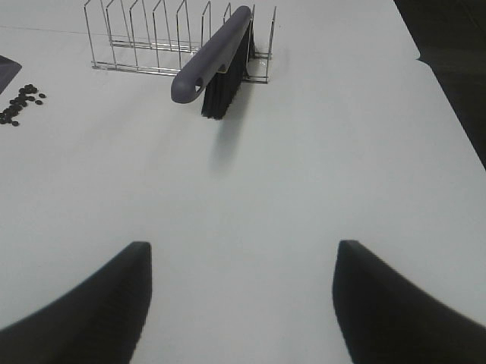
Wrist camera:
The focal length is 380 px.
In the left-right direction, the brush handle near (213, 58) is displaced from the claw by 3 cm to the left.
